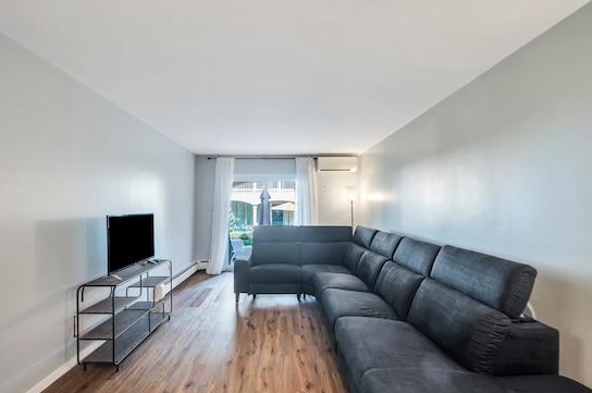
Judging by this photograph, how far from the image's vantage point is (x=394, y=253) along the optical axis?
2952 millimetres

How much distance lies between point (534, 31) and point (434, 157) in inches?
50.7

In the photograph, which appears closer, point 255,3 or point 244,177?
point 255,3

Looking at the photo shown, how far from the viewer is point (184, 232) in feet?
15.3

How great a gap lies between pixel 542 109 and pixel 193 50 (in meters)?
2.19

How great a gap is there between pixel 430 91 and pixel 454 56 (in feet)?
1.99

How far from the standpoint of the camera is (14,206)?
1.56 meters

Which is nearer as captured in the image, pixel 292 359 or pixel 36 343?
pixel 36 343

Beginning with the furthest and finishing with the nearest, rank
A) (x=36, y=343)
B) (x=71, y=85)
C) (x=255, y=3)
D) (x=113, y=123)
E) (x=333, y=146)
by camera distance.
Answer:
(x=333, y=146) → (x=113, y=123) → (x=71, y=85) → (x=36, y=343) → (x=255, y=3)

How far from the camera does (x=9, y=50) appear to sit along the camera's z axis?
5.19 ft

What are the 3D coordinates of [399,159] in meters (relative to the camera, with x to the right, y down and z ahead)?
(1.36, -0.48, 3.68)

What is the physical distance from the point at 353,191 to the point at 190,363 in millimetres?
4065

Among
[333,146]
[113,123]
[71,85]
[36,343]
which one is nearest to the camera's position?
[36,343]

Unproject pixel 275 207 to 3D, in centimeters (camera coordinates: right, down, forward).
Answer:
(-47, 25, 566)

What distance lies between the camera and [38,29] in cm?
151

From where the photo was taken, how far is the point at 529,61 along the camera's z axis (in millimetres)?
1832

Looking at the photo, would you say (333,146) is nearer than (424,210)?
No

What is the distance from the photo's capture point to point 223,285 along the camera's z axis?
4.37m

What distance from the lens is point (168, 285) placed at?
384cm

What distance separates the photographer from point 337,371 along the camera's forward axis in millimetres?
2121

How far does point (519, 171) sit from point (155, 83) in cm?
278

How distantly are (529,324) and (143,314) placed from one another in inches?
117

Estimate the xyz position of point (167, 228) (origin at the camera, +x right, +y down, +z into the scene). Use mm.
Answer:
(-2020, 498, 3932)
